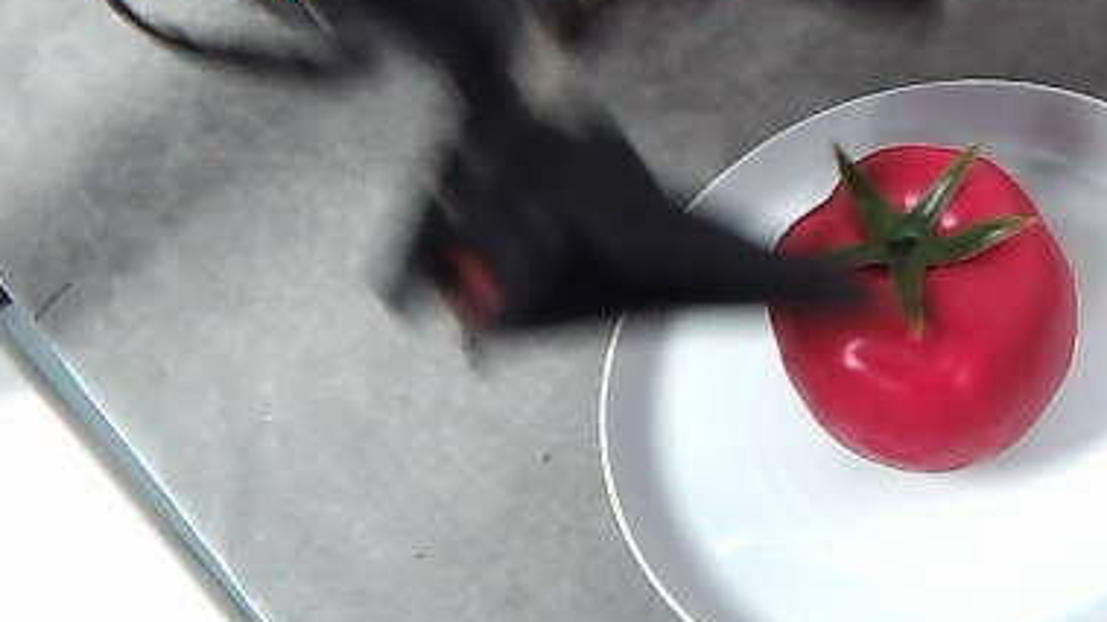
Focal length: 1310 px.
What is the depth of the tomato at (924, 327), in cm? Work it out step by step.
Physical span ≈ 8.1 cm
Opposite edges: (924, 147), (924, 468)
Span in pixels = 468 - 147 = 321 px
Depth = focal length · physical span / span in pixels = 1310 · 8.1 / 321 = 33.1 cm
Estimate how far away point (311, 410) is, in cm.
44.7
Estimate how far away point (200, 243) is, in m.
0.496
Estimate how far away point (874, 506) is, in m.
0.363
